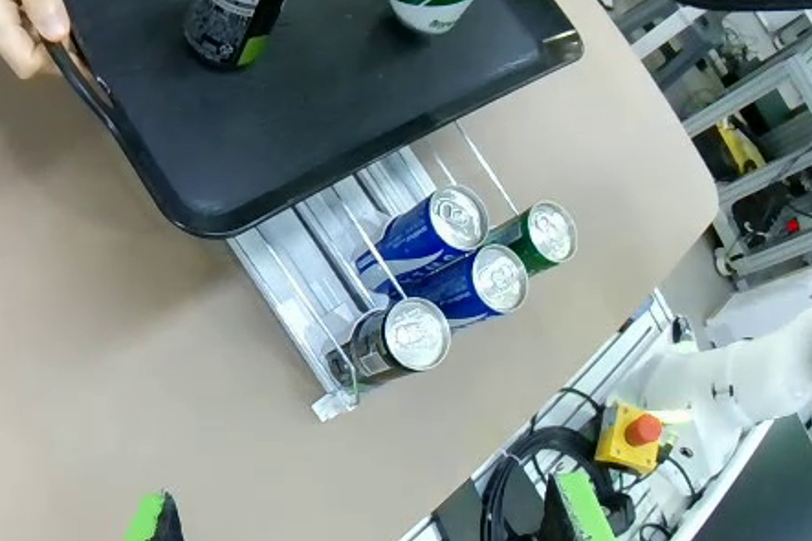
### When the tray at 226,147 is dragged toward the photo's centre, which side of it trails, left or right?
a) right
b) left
b

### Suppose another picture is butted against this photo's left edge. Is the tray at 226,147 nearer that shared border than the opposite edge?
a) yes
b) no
a

